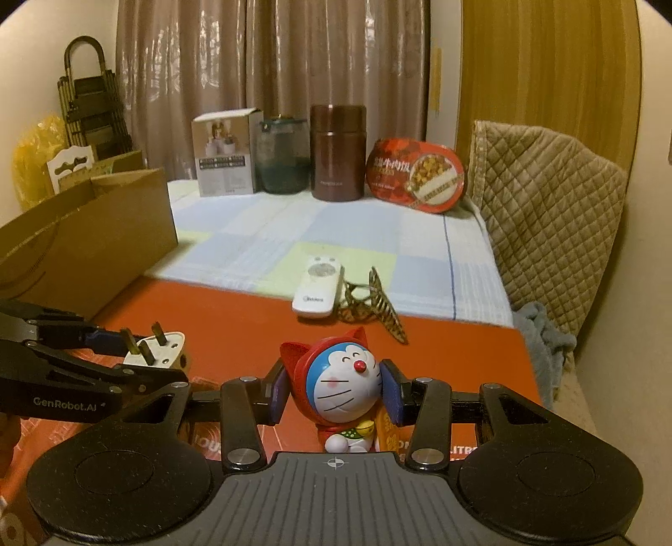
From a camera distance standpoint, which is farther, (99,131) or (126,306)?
(99,131)

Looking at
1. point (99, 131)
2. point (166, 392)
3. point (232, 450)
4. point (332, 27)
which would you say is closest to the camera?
point (232, 450)

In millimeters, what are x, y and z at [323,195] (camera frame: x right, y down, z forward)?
(-25, -189, 606)

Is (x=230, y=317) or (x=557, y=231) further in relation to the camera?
(x=557, y=231)

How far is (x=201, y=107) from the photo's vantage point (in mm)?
1408

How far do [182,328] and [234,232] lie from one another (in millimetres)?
234

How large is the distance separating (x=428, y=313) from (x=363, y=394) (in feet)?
0.73

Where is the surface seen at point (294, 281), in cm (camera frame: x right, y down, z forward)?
(-4.9, -1.1, 37.5)

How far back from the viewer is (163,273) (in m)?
0.39

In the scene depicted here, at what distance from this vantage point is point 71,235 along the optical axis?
254 millimetres

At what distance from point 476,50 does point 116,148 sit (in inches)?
81.58

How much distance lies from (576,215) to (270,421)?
2.467 feet

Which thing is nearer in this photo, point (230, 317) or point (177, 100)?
point (230, 317)

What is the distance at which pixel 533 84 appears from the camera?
0.47 metres

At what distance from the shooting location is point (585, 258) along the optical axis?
1.882ft

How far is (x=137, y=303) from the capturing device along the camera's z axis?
0.34 metres

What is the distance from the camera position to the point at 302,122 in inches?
23.05

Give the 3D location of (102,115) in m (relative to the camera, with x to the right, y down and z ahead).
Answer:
(-1.490, -1.117, 1.355)

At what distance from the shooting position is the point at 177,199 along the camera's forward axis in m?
0.66

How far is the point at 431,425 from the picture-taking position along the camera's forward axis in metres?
0.07

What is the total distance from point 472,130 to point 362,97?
88.3 centimetres

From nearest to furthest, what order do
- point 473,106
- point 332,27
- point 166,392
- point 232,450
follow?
point 232,450, point 166,392, point 473,106, point 332,27

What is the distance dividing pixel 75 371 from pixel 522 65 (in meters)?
0.82
